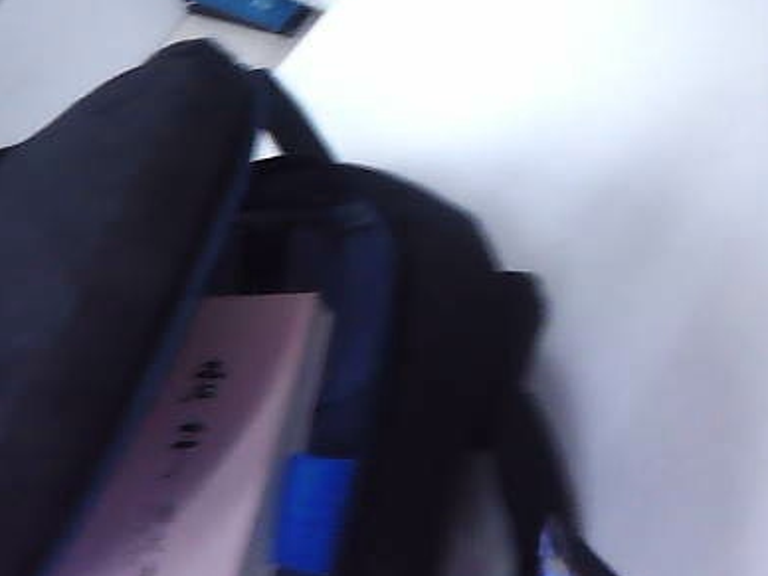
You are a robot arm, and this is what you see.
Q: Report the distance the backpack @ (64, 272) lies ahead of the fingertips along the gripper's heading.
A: 192 mm in the pointing direction.
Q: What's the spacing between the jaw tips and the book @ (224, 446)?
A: It's 274 mm.
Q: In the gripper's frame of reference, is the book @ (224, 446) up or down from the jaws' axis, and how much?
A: The up/down move of the end effector in its own frame that lines it up with the book @ (224, 446) is 196 mm down.
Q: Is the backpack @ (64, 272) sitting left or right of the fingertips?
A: Easy: left.
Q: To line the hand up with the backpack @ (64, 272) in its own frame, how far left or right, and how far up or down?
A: The gripper should go 76 mm left and 110 mm down.
